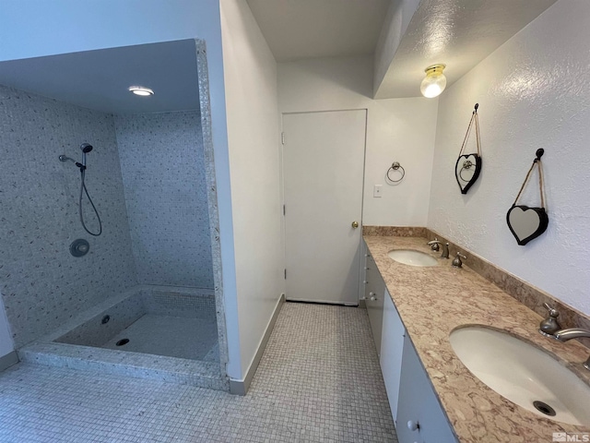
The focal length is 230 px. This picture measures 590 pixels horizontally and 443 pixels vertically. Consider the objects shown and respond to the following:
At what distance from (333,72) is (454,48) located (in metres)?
1.11

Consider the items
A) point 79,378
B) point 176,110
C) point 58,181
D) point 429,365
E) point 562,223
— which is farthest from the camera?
point 176,110

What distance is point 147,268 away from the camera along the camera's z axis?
2.81 metres

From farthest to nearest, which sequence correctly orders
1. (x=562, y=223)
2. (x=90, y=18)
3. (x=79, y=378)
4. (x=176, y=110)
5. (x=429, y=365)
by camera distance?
1. (x=176, y=110)
2. (x=79, y=378)
3. (x=90, y=18)
4. (x=562, y=223)
5. (x=429, y=365)

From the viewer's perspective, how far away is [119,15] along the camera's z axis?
113cm

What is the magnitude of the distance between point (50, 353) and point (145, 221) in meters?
1.40

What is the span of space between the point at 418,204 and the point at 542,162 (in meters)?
1.22

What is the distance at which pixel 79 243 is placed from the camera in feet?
7.16

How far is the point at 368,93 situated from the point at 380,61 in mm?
389

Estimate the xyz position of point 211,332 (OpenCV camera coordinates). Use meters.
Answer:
(-0.87, 1.16, 2.37)

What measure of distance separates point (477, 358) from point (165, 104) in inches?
113

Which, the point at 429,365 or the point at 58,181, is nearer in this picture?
the point at 429,365

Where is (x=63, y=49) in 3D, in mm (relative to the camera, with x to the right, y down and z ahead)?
(-1211, -898, 1182)

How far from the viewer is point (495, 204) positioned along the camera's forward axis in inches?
52.2

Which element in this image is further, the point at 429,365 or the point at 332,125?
the point at 332,125

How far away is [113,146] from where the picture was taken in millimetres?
2520

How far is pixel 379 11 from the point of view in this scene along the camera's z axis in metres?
1.52

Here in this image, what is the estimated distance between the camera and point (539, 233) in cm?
102

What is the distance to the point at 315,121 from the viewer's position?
7.38ft

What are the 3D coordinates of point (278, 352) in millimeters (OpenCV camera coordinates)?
(-135, 1090, 1890)

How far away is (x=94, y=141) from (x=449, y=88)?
132 inches

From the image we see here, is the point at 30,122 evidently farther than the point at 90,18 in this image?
Yes

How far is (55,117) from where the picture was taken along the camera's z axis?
1.97 meters
